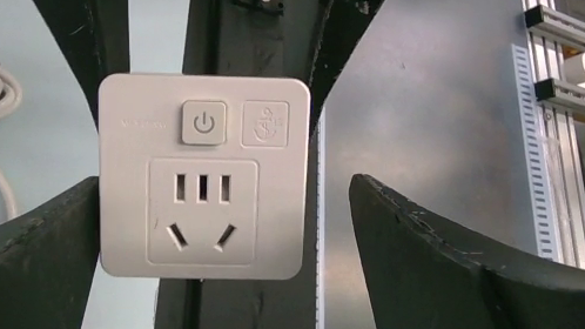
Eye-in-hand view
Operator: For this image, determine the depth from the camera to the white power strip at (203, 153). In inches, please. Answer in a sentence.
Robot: The white power strip at (203, 153) is at a depth of 4.9 inches.
